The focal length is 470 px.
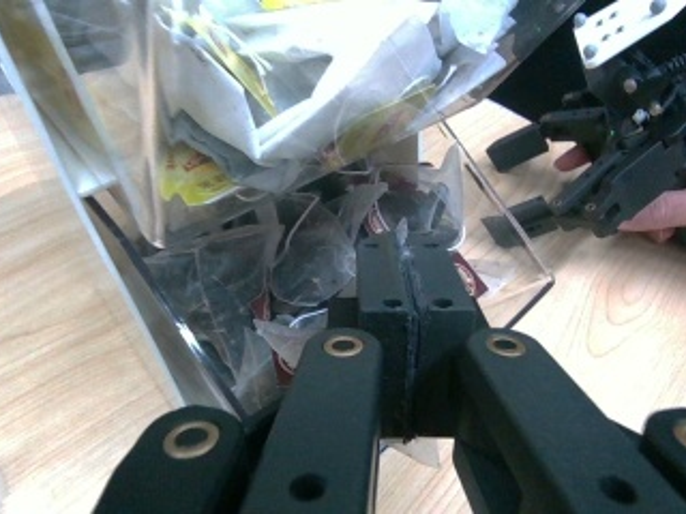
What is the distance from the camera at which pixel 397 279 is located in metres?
0.092

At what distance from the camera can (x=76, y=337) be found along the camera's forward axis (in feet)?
0.779

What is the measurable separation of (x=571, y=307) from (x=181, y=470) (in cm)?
26.4

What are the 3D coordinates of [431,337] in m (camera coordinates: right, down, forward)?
(0.016, 0.014, 0.081)

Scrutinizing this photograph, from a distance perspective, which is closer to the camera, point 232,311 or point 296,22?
point 296,22

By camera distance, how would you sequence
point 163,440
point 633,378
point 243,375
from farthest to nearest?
point 633,378 > point 243,375 > point 163,440

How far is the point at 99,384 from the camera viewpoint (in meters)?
0.221

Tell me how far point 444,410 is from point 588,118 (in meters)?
0.277

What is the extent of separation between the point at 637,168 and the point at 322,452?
255 millimetres

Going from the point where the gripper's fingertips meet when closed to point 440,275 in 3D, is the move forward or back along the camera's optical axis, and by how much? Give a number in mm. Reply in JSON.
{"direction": "back", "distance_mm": 19}

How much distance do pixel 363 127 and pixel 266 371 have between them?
8.5 cm

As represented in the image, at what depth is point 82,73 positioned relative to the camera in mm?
106

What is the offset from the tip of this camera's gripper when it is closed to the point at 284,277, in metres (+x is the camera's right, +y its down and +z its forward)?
(-0.033, 0.001, 0.052)

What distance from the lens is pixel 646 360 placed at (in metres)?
0.246

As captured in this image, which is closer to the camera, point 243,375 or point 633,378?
point 243,375

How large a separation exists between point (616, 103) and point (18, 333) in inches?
13.25

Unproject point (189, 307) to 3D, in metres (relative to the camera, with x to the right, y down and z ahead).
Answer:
(-0.051, 0.017, 0.157)

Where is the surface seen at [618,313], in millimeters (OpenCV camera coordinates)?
(161, 33, 267)

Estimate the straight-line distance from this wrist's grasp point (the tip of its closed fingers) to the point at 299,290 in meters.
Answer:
0.061

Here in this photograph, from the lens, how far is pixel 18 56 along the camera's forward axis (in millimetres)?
110

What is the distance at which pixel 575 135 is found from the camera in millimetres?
309

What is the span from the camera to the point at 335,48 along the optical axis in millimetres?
98

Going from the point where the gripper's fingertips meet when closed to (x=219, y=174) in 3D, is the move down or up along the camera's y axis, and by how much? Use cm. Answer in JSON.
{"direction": "up", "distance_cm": 2.8}

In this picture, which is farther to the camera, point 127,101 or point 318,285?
point 318,285

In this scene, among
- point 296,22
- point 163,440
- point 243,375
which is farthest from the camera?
point 243,375

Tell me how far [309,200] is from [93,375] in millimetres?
141

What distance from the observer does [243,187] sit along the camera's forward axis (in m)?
0.117
